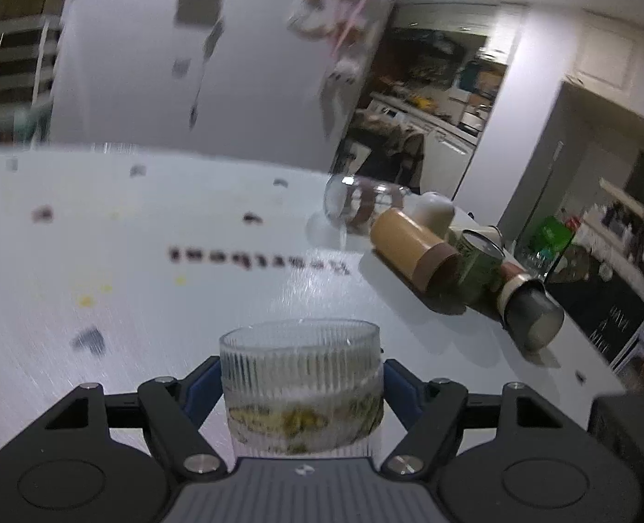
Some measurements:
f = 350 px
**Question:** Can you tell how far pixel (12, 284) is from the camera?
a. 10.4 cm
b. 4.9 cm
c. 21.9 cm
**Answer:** c

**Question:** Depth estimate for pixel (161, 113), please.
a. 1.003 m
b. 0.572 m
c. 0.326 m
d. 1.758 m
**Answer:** a

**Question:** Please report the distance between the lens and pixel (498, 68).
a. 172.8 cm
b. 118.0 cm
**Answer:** a

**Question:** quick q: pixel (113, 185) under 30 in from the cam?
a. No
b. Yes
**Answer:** b

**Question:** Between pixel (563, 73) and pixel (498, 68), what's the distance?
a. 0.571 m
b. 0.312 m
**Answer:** a

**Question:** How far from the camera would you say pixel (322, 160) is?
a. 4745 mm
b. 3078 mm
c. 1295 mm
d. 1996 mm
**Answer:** c

